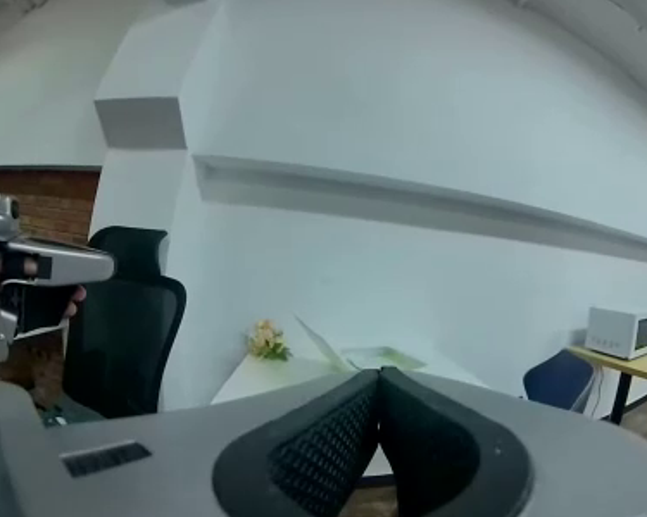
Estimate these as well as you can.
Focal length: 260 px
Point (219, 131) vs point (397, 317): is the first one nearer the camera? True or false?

True

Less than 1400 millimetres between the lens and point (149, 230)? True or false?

True

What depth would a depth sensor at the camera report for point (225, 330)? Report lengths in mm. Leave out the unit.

1084

